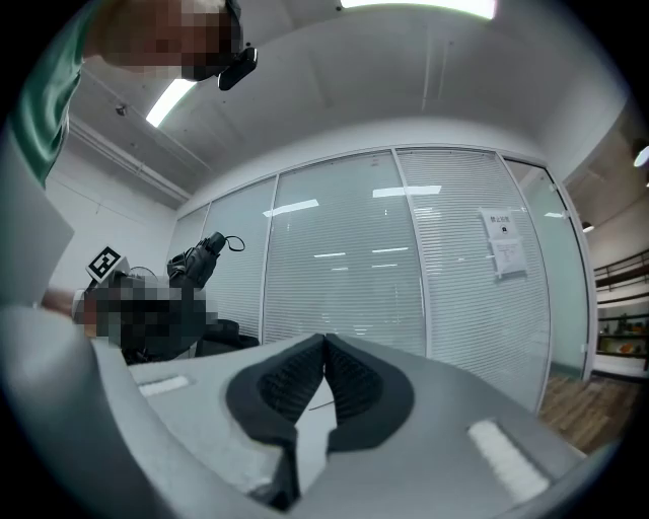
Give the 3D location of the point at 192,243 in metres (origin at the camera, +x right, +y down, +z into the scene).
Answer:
(-1.735, -0.193, 1.624)

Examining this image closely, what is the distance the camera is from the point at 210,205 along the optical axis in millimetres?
1712

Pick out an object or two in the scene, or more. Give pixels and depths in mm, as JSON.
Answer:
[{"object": "umbrella", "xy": [198, 257], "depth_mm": 237}]

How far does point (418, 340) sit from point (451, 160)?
1436mm

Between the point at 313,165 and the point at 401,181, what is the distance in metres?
0.807

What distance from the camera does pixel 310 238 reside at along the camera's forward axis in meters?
1.101

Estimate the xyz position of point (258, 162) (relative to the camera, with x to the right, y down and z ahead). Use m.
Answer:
(-0.841, -1.211, 1.652)

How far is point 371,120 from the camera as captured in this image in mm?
1332

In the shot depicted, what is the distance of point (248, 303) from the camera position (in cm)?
110.8

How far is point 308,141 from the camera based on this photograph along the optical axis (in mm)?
1486

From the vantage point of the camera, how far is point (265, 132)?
6.275 ft

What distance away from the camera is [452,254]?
2.593 feet

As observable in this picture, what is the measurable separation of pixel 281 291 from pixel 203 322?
0.849 metres

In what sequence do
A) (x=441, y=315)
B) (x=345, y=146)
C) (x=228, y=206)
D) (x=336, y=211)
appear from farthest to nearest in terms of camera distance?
(x=228, y=206) → (x=345, y=146) → (x=336, y=211) → (x=441, y=315)

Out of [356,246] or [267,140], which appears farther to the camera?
[267,140]

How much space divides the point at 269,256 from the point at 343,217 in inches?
25.46

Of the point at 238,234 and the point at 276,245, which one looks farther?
the point at 238,234

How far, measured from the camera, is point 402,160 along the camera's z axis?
1.075m
